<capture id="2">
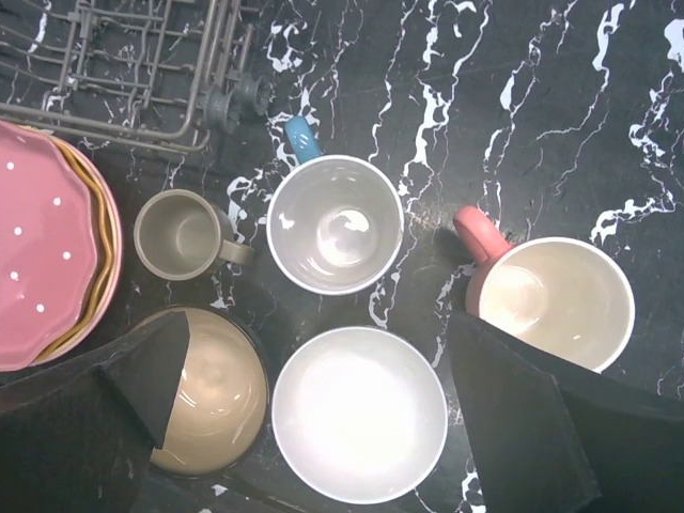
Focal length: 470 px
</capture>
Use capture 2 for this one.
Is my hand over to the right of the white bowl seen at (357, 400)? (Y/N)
N
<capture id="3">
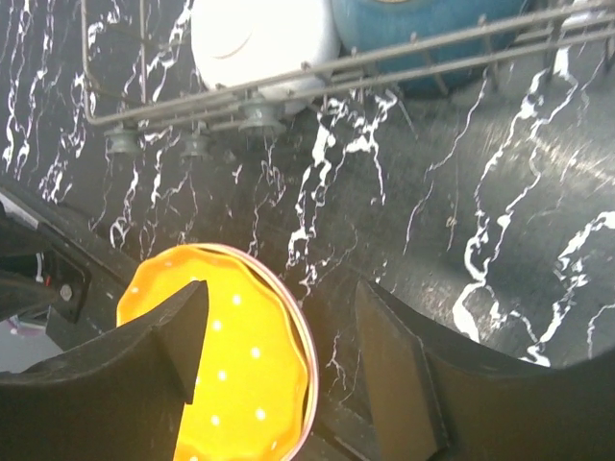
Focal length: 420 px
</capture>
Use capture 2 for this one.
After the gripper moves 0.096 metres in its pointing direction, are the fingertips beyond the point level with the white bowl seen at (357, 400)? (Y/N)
Y
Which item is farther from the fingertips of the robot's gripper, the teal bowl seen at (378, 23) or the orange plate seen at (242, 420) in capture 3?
the orange plate
